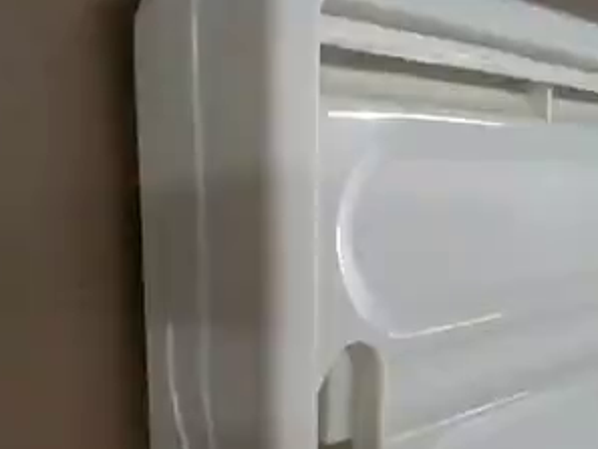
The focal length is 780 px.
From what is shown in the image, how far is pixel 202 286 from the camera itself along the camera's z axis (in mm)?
163

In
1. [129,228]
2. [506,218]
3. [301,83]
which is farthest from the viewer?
[506,218]

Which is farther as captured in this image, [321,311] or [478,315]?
[478,315]

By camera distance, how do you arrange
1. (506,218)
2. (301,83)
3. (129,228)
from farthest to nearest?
(506,218) → (129,228) → (301,83)

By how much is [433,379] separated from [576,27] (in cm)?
10.6

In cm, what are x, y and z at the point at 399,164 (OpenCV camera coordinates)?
(2.5, -1.4, 19.2)

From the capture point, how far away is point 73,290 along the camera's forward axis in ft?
0.565

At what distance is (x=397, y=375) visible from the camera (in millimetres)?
196

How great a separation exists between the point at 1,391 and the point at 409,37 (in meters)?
0.116

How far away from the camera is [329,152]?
17.4 cm

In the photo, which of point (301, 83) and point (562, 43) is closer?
point (301, 83)

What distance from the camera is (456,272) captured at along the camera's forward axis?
21.0 cm

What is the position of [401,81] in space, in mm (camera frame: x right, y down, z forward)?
(25, -34, 190)

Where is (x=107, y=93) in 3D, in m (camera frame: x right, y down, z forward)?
(-0.041, -0.028, 0.177)

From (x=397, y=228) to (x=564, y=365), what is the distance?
0.102 meters

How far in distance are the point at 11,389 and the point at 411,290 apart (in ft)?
0.317

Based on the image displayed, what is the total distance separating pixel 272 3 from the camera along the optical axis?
5.73 inches

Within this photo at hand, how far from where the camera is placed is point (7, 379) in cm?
16.3

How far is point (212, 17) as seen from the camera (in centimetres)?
15.4

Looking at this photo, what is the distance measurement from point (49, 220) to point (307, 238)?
0.185 feet

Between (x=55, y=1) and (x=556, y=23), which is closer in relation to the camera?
(x=55, y=1)

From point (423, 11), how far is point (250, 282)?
70 millimetres

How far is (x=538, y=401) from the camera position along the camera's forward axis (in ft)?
0.803
